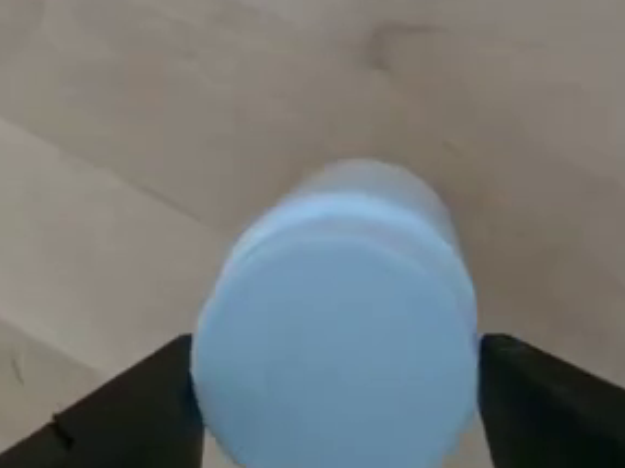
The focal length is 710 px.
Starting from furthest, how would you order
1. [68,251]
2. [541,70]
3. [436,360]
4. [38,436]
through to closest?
[68,251], [541,70], [436,360], [38,436]

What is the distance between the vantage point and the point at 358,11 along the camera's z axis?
156 millimetres

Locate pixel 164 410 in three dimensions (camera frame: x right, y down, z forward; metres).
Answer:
(-0.017, 0.020, 0.079)

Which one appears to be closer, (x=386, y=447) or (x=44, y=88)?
(x=386, y=447)

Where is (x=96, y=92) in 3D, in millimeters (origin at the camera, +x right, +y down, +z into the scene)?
(-52, -34, 166)

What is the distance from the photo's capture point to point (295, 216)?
3.56 inches

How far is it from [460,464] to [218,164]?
0.092 meters

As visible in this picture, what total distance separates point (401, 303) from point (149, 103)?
100mm

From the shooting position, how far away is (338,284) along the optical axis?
0.088 metres

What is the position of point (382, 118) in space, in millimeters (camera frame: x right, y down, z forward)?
(15, -26, 159)

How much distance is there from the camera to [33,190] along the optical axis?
0.173m

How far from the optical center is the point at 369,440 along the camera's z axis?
92 millimetres

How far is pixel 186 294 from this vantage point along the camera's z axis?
0.173 metres

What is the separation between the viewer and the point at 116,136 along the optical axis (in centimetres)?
16.8

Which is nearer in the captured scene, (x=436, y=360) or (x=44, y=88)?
(x=436, y=360)

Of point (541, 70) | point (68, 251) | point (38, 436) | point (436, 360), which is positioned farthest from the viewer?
point (68, 251)

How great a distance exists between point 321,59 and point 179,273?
61 mm

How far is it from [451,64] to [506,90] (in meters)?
0.013

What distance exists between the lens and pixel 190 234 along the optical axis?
0.170m

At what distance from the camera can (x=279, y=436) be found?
9.3 cm

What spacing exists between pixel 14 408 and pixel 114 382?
11.9cm

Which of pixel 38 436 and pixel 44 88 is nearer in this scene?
pixel 38 436

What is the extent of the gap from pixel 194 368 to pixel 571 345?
0.102 meters
